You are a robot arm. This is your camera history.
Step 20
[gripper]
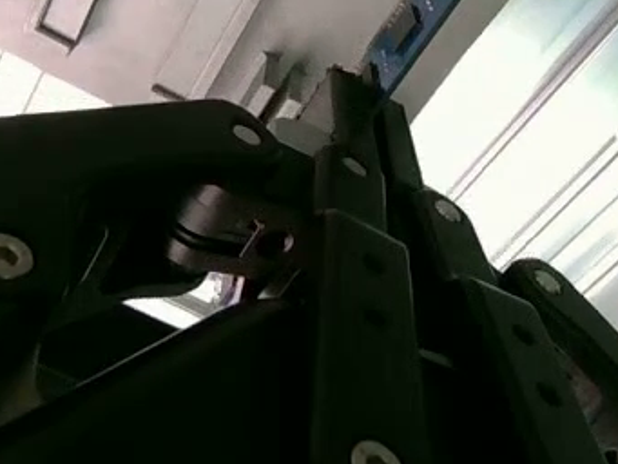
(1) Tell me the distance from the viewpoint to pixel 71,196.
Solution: About 87 mm.
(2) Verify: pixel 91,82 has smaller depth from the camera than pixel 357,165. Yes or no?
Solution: no
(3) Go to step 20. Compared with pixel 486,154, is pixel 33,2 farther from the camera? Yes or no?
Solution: no
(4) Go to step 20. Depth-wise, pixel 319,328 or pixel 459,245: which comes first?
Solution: Pixel 319,328 is the nearer one.
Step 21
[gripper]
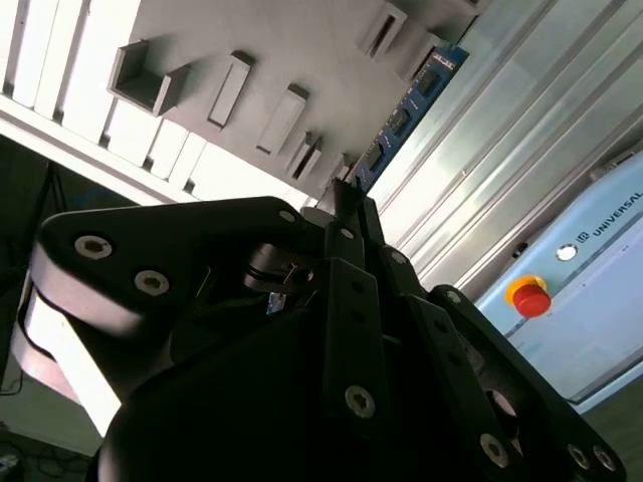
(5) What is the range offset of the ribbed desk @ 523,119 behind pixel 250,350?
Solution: Looks like 242 mm.
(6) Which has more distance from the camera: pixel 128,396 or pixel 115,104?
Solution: It's pixel 115,104.
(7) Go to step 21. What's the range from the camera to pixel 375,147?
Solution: 164 mm from the camera.
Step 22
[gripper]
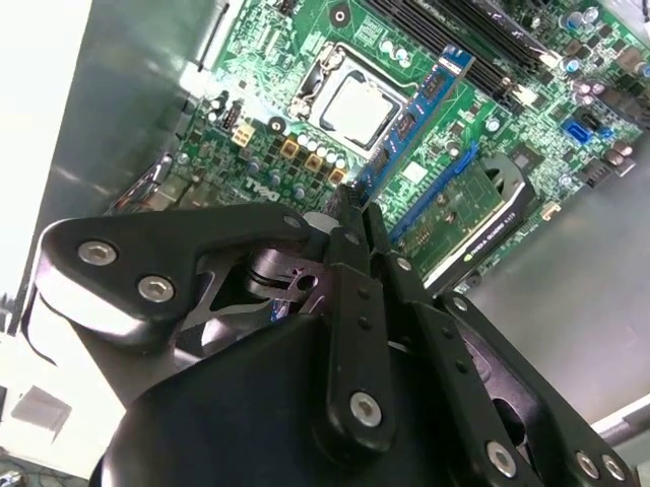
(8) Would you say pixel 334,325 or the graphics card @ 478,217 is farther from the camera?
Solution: I'd go with the graphics card @ 478,217.
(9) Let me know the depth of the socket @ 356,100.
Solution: Maybe 245 mm.
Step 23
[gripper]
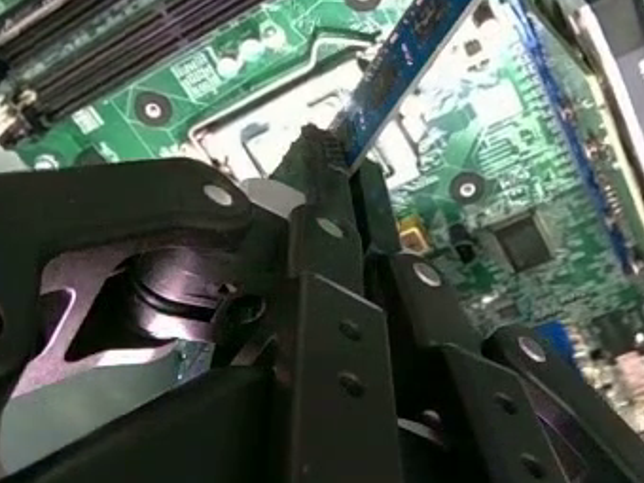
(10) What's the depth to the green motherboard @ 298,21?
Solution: About 221 mm.
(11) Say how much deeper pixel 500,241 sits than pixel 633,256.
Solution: My estimate is 36 mm.
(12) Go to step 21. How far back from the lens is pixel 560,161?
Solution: Maybe 334 mm.
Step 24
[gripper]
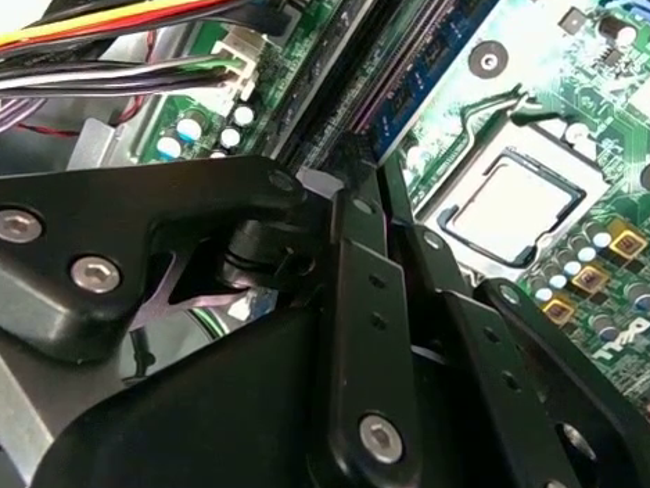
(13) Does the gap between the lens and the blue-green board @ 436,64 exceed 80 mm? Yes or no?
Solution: yes
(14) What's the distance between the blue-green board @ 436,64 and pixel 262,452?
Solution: Somewhere around 122 mm.
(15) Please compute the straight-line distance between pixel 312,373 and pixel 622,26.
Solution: Around 135 mm.
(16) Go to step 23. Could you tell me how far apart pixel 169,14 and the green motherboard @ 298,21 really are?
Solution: Straight line: 38 mm.
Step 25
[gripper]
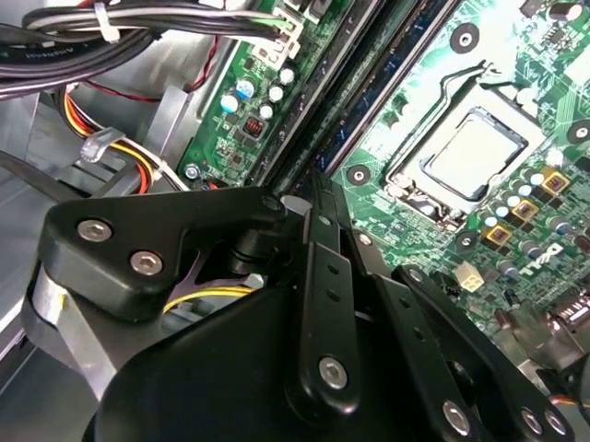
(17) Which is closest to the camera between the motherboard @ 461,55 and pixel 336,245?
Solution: Pixel 336,245 is nearer.
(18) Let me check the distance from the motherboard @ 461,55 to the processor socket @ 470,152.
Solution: About 44 mm, straight-line.
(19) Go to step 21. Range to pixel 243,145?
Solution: Its depth is about 331 mm.
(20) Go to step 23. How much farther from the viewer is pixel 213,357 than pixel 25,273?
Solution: 34 mm.
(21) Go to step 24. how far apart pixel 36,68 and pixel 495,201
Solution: Looks like 143 mm.
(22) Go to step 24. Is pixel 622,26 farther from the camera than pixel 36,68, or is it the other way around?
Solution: The farther one is pixel 622,26.
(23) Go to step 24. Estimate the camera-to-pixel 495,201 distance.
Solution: Its depth is about 188 mm.
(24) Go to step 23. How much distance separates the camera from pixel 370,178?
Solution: Looks like 157 mm.
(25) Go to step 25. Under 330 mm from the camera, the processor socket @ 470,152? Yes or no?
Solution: yes
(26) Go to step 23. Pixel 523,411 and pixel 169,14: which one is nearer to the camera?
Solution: Pretty sure it's pixel 523,411.
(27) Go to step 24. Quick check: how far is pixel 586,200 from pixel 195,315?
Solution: 153 mm
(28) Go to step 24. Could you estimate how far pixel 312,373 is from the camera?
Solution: About 81 mm.
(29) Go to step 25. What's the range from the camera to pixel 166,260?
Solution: Roughly 77 mm from the viewpoint.
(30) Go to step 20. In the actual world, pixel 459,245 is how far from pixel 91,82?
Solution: approx 184 mm
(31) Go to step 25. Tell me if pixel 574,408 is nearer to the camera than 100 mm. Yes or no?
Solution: no
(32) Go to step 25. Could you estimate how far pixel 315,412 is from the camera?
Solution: I'd say 60 mm.
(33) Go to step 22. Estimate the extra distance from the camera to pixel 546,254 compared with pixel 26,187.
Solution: My estimate is 143 mm.
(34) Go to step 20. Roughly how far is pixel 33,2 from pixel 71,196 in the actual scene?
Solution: 185 mm or so.
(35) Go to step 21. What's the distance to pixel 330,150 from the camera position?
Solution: Looks like 331 mm.
